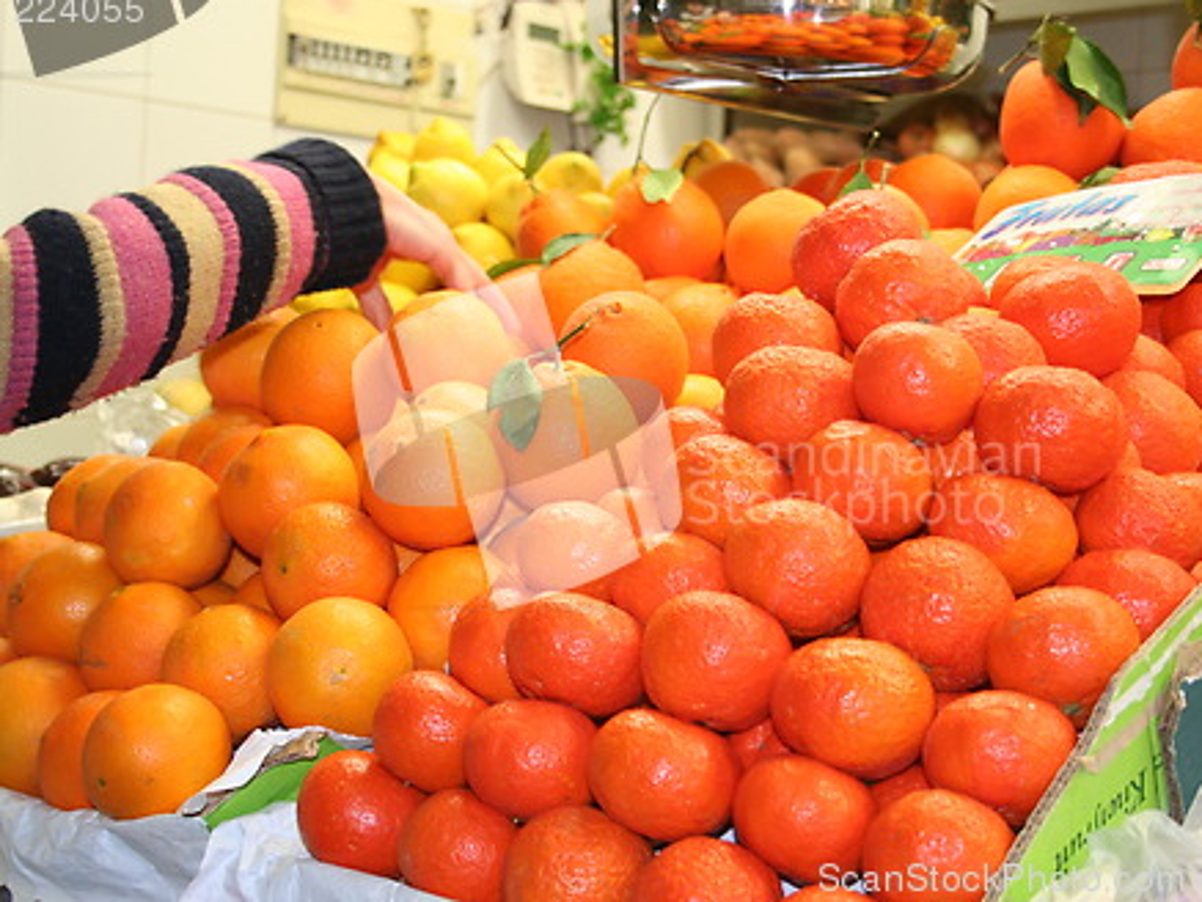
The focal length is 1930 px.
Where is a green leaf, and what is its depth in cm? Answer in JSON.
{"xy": [515, 402], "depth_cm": 101.6}
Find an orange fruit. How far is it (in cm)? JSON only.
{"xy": [854, 705], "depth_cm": 82.3}
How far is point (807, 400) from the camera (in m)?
0.949
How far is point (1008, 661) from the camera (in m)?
0.849
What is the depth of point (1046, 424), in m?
0.895
